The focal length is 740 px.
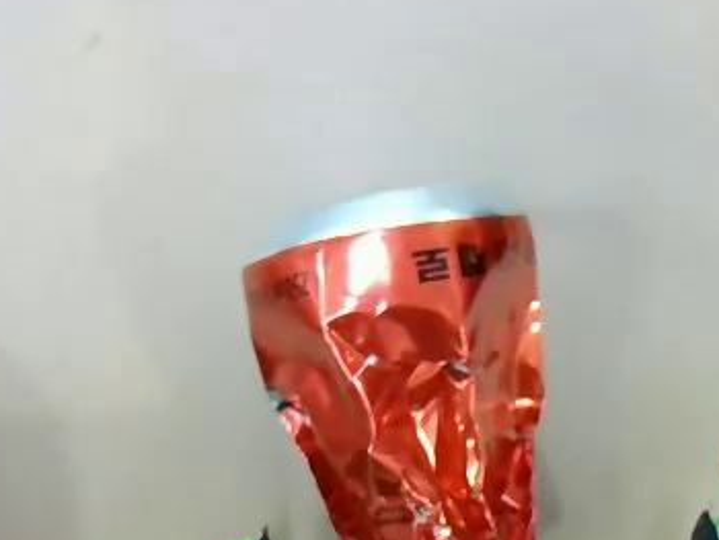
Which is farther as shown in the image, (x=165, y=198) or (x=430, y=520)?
(x=165, y=198)

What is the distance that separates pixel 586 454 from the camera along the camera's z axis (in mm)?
155

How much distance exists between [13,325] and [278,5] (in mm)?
91

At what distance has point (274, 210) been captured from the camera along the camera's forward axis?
0.515ft

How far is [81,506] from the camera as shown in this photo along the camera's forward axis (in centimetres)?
15.7

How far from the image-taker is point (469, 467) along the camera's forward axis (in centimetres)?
10.7

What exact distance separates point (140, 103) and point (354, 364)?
0.283ft

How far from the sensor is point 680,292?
0.15 m

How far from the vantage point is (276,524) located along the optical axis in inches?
6.15

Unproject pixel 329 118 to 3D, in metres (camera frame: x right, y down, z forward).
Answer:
(-0.007, -0.032, 0.157)

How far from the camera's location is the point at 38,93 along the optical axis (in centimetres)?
15.9

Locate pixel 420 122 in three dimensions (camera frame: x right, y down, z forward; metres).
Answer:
(0.012, -0.031, 0.157)

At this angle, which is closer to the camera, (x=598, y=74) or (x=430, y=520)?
(x=430, y=520)

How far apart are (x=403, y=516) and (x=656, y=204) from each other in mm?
91

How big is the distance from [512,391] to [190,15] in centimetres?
10.8

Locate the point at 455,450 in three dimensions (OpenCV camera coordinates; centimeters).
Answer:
(1.4, 2.6, 10.6)

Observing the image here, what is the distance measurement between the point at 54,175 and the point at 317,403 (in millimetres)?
88

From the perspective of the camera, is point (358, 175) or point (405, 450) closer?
point (405, 450)

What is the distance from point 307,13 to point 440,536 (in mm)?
111

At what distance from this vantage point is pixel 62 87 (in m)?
0.16

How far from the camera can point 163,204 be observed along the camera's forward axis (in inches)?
6.21
